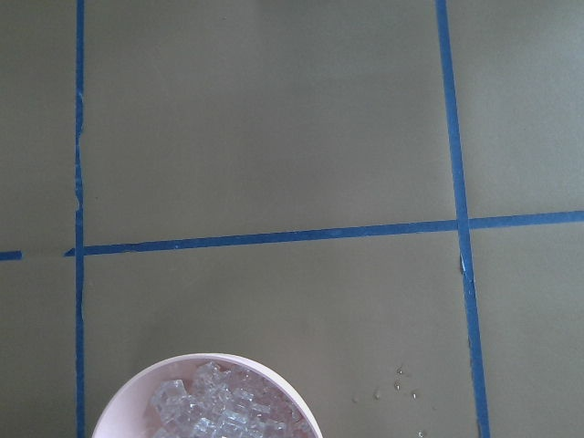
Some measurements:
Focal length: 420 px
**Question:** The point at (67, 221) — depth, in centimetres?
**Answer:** 47.2 centimetres.

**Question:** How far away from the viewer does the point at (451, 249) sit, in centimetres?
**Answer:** 40.5 centimetres.

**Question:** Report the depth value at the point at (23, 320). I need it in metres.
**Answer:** 0.470 metres.

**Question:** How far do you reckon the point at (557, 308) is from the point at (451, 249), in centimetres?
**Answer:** 10.6 centimetres.

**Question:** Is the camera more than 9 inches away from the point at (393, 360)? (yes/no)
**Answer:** Yes.

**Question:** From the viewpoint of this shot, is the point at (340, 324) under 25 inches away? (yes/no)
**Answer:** Yes.

